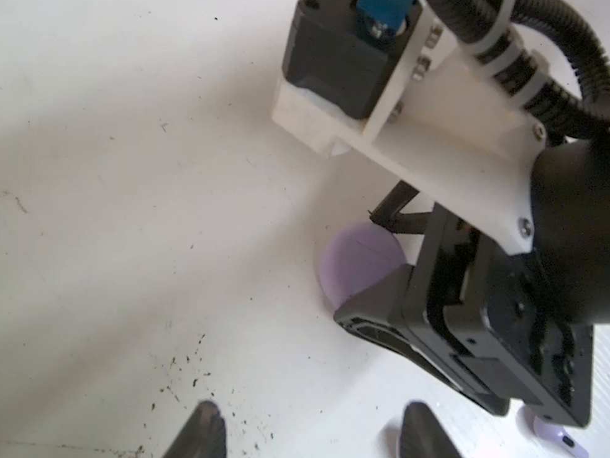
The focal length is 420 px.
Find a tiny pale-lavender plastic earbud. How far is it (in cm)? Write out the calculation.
Location: (566, 442)
Edge pixels: (532, 421), (588, 453)
Size in pixels = √((588 - 532)² + (453 - 421)²) = 64 px
True size ≈ 3.3 cm
Depth = focal length · true size / size in pixels = 420 · 3.3 / 64 = 21.7 cm
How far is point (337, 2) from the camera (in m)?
0.114
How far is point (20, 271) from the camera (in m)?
0.197
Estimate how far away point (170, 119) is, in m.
0.251
